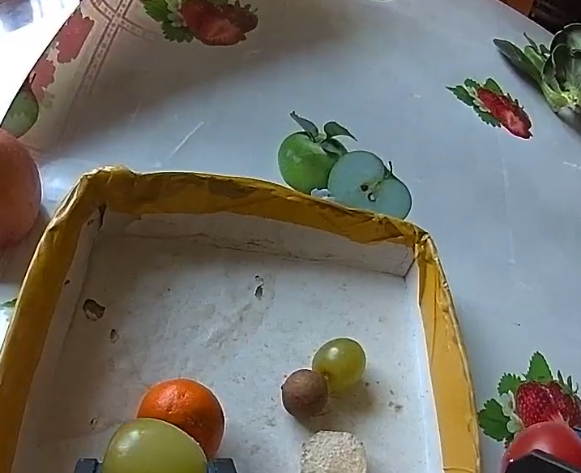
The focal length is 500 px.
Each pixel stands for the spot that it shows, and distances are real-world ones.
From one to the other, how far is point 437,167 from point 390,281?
0.113 meters

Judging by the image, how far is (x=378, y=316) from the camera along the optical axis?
268 mm

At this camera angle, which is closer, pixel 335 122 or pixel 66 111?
pixel 66 111

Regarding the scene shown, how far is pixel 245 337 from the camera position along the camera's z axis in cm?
24.1

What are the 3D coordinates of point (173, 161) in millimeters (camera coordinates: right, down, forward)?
(-72, -49, 310)

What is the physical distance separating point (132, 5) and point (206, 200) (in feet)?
0.648

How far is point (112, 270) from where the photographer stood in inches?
9.66

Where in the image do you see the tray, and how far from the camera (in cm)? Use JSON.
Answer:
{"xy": [462, 381], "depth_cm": 21.0}

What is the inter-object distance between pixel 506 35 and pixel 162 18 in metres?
0.377

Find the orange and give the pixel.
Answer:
(184, 411)

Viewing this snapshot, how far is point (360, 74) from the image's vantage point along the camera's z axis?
1.261 feet

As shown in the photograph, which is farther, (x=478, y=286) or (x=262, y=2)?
(x=262, y=2)

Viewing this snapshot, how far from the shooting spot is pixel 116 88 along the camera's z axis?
0.332 metres

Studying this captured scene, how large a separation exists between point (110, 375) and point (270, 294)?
9.2 cm

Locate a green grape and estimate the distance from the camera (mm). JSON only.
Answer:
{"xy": [154, 466], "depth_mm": 98}

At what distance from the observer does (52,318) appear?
0.650 ft

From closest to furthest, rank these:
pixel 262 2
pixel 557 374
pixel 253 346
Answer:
pixel 253 346 → pixel 557 374 → pixel 262 2

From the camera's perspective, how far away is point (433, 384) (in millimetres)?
235

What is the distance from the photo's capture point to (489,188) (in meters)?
0.356

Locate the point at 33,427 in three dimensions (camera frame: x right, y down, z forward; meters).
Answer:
(-0.105, 0.078, 0.175)
